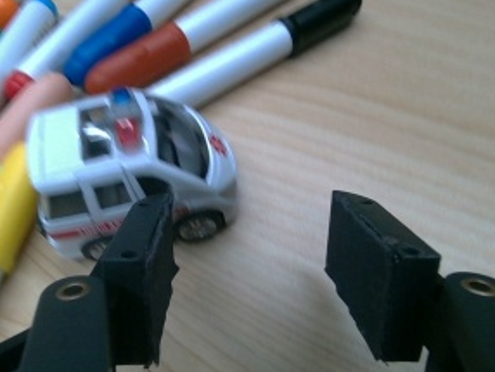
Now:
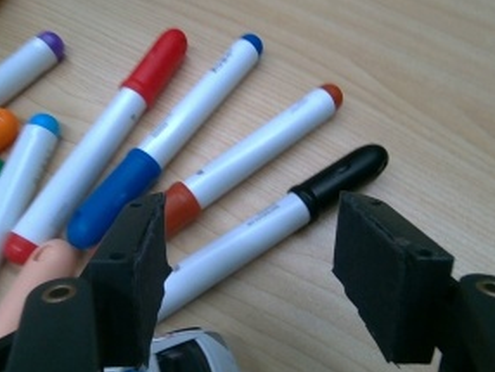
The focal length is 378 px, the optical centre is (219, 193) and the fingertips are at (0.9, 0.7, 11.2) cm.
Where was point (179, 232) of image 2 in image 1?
[166, 72]
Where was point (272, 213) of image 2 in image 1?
[257, 37]
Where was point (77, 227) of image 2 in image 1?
[73, 65]
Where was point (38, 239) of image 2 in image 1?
[38, 74]
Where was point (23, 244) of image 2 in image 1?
[24, 79]
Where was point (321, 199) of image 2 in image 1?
[302, 27]
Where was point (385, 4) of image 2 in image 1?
out of view
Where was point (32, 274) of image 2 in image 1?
[31, 98]
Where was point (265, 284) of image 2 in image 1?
[255, 106]
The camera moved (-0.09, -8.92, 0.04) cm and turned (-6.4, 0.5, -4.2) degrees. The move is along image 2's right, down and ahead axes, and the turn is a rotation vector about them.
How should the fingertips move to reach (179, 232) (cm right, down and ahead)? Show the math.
In image 1: (166, 72)
Lens distortion: small
Without the rotation = (166, 72) rotated by (6.4, -0.5, 4.2) degrees = (171, 19)
Shift in y = 19 - 232 = -213 px
Pixels from centre = 19 - 193 = -174 px
Depth = (focal length · move down - pixels from centre · move ahead) / shift = (378 · (-8.92) - (-174) · 0.04) / (-213) = (-3371.76 - (-6.96)) / (-213) = -3364.8 / (-213) = 15.8 cm
Right of the camera = (x - centre x) · depth / focal length = (179 - 219) · 15.8 / 378 = -1.7 cm
Down from the camera = (y - centre y) · depth / focal length = (232 - 193) · 15.8 / 378 = 1.6 cm
From the fingertips = (right, down, depth) - fingertips = (-1.7, 1.6, 15.8) - (0.9, 0.7, 11.2) = (-2.6, 0.9, 4.6) cm
Is that point where the fingertips would close? no
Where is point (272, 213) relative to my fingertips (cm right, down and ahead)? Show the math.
In image 1: (257, 37)
Lens distortion: small
Without the rotation = (257, 37) rotated by (6.4, -0.5, 4.2) degrees = (269, -11)
Shift in y = -11 - 213 = -224 px
Pixels from centre = -11 - 193 = -204 px
Depth = (focal length · move down - pixels from centre · move ahead) / shift = (378 · (-8.92) - (-204) · 0.04) / (-224) = (-3371.76 - (-8.16)) / (-224) = -3363.6 / (-224) = 15.0 cm
Right of the camera = (x - centre x) · depth / focal length = (272 - 219) · 15.0 / 378 = 2.1 cm
Down from the camera = (y - centre y) · depth / focal length = (213 - 193) · 15.0 / 378 = 0.8 cm
From the fingertips = (right, down, depth) - fingertips = (2.1, 0.8, 15.0) - (0.9, 0.7, 11.2) = (1.2, 0.1, 3.8) cm
Is that point where the fingertips would close? no
